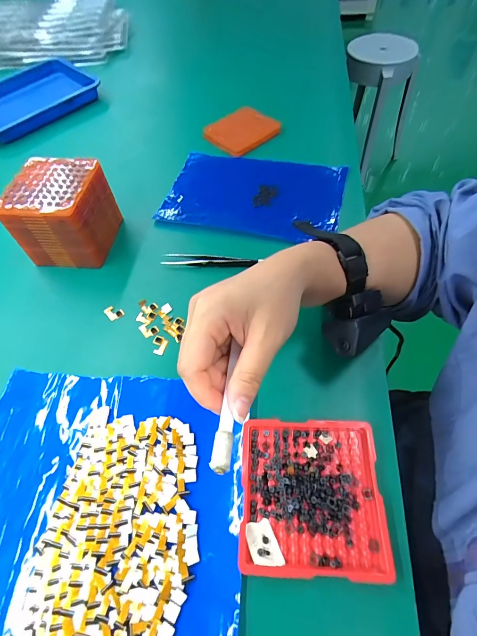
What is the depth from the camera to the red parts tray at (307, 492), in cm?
24.1
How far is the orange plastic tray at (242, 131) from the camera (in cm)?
50.2
